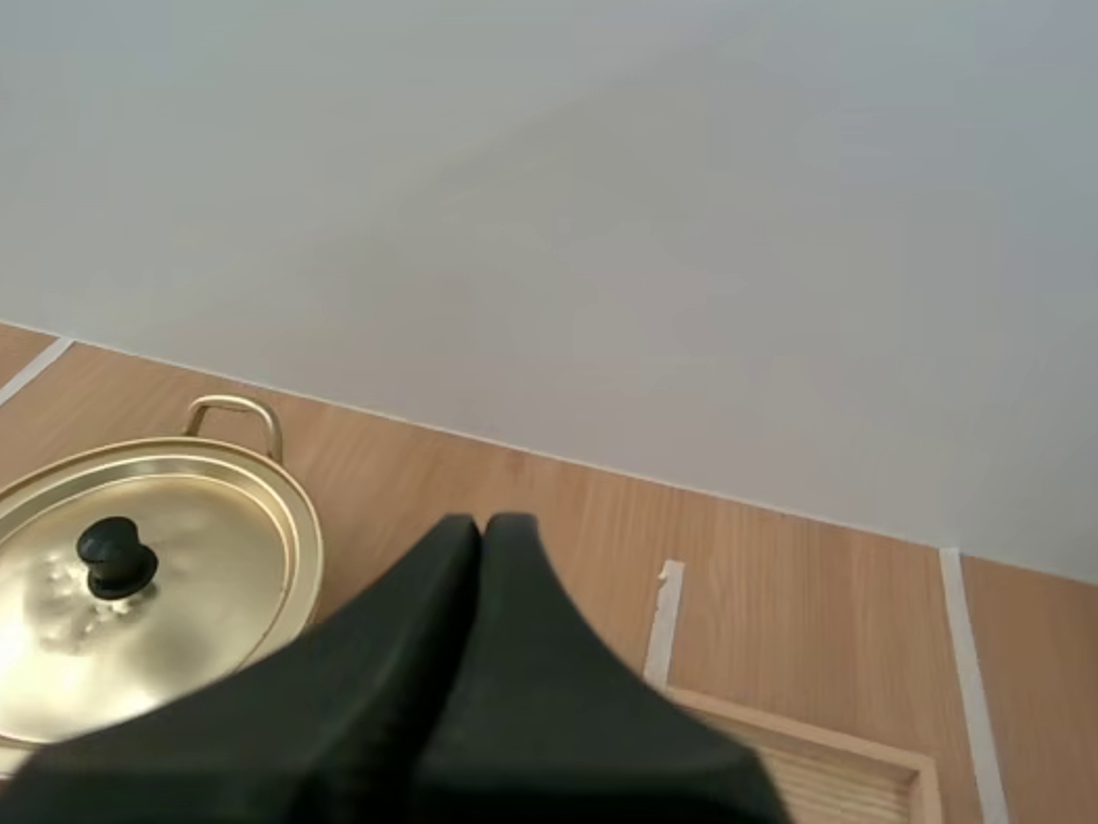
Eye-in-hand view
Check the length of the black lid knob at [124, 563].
3.3 centimetres
